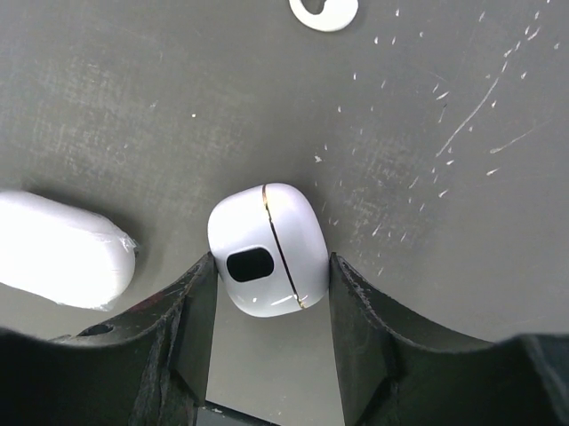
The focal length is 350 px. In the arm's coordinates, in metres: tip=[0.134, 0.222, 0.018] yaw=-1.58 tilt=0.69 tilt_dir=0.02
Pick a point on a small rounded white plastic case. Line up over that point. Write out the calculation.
Small rounded white plastic case: pixel (267, 240)
Where the gripper would land: (275, 263)
Offset right in the picture ≈ -0.003 m
Offset up in the picture ≈ 0.015 m
Picture right, in the arm's axes = (cos(yaw), sin(yaw)) = (cos(-1.58), sin(-1.58)) = (-0.009, -1.000)
Picture up, in the arm's axes = (-sin(yaw), cos(yaw)) = (1.000, -0.009)
Move = offset right × picture right + offset up × picture up = -0.003 × (-0.009, -1.000) + 0.015 × (1.000, -0.009) = (0.015, 0.003) m
New position = tip + move = (0.134, 0.222) + (0.015, 0.003) = (0.149, 0.225) m
Distance to move = √(0.015² + 0.003²) = 0.015 m
Lined up before moving (within 0.02 m)? 0.015 < 0.02, so yes
